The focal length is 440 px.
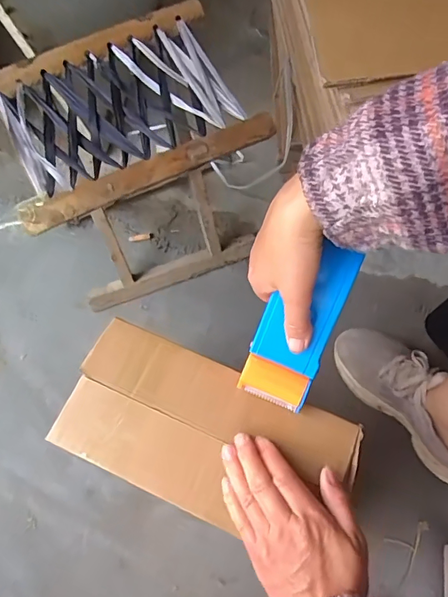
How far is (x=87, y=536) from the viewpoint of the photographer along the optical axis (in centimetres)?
58.6

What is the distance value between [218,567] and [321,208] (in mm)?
496

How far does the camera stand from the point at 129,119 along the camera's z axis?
0.485m

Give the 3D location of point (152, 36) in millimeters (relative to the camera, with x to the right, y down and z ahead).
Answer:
(-82, -301, 510)

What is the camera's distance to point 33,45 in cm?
60.3

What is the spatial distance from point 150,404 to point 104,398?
0.043 m

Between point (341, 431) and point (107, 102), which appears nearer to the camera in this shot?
point (341, 431)

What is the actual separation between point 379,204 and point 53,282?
566 millimetres

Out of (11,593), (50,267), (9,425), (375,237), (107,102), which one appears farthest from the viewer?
(50,267)

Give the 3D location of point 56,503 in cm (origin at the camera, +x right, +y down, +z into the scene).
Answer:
(-22.2, 27.3, 60.0)

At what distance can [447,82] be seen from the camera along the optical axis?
251 millimetres

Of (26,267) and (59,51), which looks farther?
(26,267)

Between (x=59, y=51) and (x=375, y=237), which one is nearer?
(x=375, y=237)

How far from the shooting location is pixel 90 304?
682mm

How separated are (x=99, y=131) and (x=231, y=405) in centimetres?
32.3

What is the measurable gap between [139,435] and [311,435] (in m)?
0.155

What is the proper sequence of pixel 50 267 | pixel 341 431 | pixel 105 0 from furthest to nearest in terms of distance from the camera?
pixel 105 0 → pixel 50 267 → pixel 341 431

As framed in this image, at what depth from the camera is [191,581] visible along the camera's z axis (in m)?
0.570

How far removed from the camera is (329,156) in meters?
0.287

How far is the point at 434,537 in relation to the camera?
1.871 feet

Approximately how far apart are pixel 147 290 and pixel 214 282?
104 mm

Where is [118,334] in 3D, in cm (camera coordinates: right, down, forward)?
(-10.3, 3.5, 44.0)

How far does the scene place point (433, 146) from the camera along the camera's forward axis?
0.245 meters
